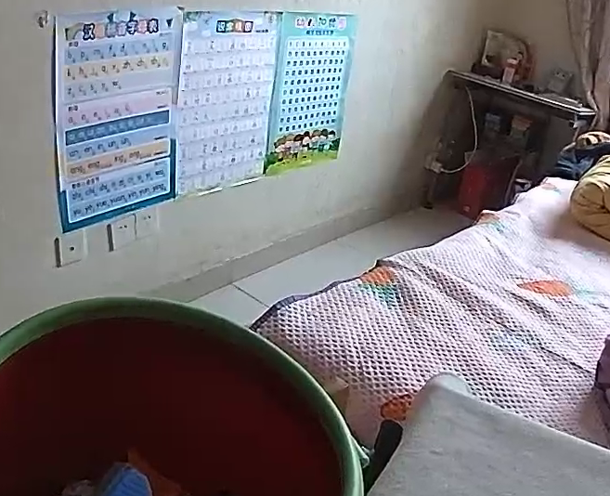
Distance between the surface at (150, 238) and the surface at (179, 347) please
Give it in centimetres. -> 140.1
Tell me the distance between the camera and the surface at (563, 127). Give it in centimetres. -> 254.3
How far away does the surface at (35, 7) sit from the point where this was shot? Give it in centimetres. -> 116.0
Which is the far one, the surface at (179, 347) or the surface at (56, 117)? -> surface at (56, 117)
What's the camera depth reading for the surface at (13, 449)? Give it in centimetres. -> 32.5
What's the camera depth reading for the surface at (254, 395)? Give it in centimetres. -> 36.3
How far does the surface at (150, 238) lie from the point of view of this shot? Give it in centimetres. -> 171.7
